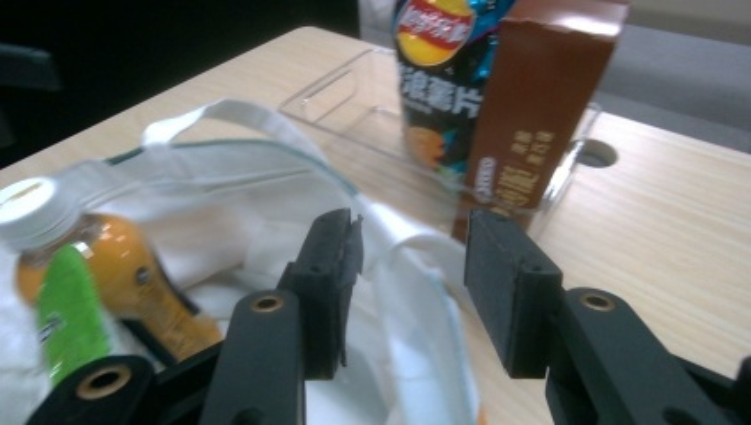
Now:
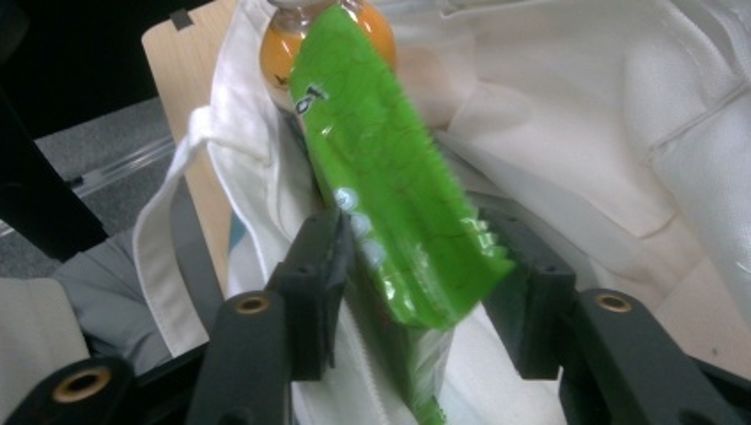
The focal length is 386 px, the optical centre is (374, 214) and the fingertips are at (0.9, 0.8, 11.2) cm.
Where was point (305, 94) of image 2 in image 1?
[48, 322]
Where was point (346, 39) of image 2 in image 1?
[75, 275]
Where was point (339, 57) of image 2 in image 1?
[70, 290]
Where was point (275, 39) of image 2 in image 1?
[24, 273]
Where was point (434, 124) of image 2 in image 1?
[231, 266]
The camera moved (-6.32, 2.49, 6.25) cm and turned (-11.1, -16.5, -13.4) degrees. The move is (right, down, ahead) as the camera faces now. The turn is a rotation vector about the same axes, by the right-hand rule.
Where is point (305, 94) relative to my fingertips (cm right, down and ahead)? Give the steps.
Match in image 1: (48, 322)
Lens distortion: small
Corrected for the turn = (48, 322) rotated by (11.1, 16.5, 13.4) degrees = (203, 181)
Shift in x = 203 - 305 = -102 px
Pixels from centre = 203 - 374 = -171 px
Depth = (focal length * move right - pixels from centre * move ahead) / shift = (386 * (-6.32) - (-171) * 6.25) / (-102) = (-2439.52 - (-1068.75)) / (-102) = -1370.77 / (-102) = 13.4 cm
Right of the camera = (x - centre x) * depth / focal length = (305 - 374) * 13.4 / 386 = -2.4 cm
Down from the camera = (y - centre y) * depth / focal length = (94 - 214) * 13.4 / 386 = -4.2 cm
Offset = (right, down, depth) - fingertips = (-2.4, -4.2, 13.4) - (0.9, 0.8, 11.2) = (-3.3, -5.0, 2.2) cm
Between the fingers? no
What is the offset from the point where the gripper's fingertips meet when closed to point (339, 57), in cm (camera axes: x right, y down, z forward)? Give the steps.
Match in image 1: (70, 290)
Lens distortion: small
Corrected for the turn = (70, 290) rotated by (11.1, 16.5, 13.4) degrees = (221, 160)
Shift in x = 221 - 339 = -118 px
Pixels from centre = 221 - 374 = -153 px
Depth = (focal length * move right - pixels from centre * move ahead) / shift = (386 * (-6.32) - (-153) * 6.25) / (-118) = (-2439.52 - (-956.25)) / (-118) = -1483.27 / (-118) = 12.6 cm
Right of the camera = (x - centre x) * depth / focal length = (339 - 374) * 12.6 / 386 = -1.1 cm
Down from the camera = (y - centre y) * depth / focal length = (57 - 214) * 12.6 / 386 = -5.1 cm
Offset = (right, down, depth) - fingertips = (-1.1, -5.1, 12.6) - (0.9, 0.8, 11.2) = (-2.0, -5.9, 1.4) cm
Between the fingers? no
